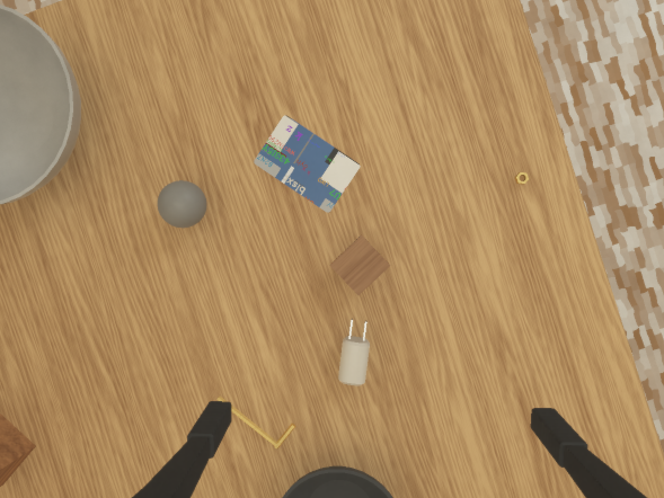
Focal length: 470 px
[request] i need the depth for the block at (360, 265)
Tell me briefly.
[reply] It's roughly 16 inches from the lens.
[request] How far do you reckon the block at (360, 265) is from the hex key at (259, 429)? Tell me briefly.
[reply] roughly 7 inches
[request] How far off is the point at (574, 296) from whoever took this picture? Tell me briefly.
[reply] Depth: 17 inches.
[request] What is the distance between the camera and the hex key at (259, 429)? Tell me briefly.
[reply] The depth is 17 inches.
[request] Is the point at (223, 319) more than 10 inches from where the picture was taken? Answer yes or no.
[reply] yes
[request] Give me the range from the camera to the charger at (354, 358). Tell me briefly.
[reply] Around 16 inches.
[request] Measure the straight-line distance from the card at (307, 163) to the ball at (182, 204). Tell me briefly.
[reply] Roughly 5 inches.
